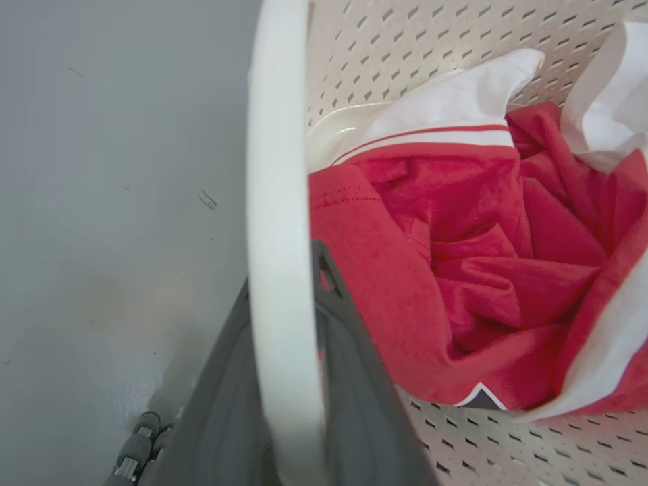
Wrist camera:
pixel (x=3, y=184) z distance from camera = 11.0 in
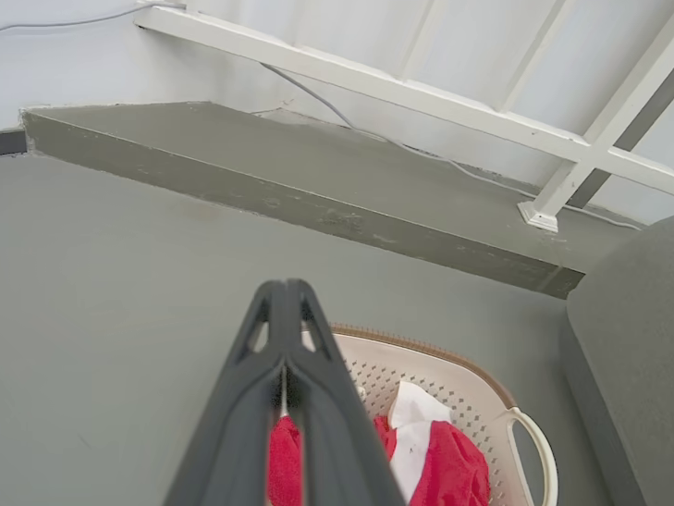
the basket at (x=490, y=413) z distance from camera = 20.4 in
